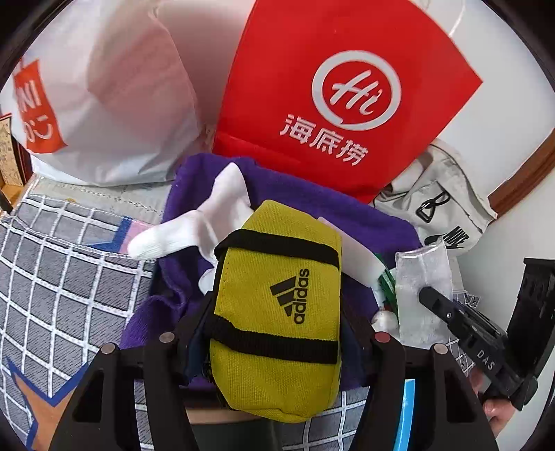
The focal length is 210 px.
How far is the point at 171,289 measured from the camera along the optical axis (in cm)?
14.2

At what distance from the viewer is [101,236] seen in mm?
157

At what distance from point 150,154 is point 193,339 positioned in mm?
174

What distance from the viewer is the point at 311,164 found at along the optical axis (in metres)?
0.23

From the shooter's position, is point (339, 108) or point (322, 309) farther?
point (339, 108)

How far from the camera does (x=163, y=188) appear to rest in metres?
0.21

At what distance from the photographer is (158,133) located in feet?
0.51

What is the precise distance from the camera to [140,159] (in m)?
0.16

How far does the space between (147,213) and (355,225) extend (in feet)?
0.84

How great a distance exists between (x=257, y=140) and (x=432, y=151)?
9.50 inches

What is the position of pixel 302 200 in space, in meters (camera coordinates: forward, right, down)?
(0.248, 0.034, -0.048)

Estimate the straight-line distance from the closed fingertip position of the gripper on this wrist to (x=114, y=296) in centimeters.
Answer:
13.8

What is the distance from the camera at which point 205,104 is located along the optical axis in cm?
22.2

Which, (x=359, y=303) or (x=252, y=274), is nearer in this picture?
(x=252, y=274)

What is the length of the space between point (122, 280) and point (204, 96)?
24.2 centimetres

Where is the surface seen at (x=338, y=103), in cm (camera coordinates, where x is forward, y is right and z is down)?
(16.0, 5.9, -12.7)

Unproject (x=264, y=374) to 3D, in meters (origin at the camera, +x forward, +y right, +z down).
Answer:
(0.078, -0.004, 0.057)

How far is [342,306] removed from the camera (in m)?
0.10

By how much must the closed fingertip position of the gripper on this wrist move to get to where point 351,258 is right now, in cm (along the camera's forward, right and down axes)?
(6.5, 7.5, -1.8)

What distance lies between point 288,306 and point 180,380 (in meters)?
0.06

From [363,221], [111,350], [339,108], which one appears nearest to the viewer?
[111,350]

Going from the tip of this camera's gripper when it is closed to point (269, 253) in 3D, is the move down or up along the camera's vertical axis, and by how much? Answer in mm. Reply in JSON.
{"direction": "up", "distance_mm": 29}

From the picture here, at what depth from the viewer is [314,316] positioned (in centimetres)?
8.9

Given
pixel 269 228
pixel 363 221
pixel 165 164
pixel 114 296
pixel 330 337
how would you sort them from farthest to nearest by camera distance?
pixel 363 221, pixel 165 164, pixel 114 296, pixel 269 228, pixel 330 337

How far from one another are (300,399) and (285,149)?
0.725 ft

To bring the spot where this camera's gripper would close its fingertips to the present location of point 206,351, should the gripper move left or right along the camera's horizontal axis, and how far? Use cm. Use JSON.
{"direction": "left", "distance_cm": 3.0}

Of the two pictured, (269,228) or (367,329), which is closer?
(367,329)
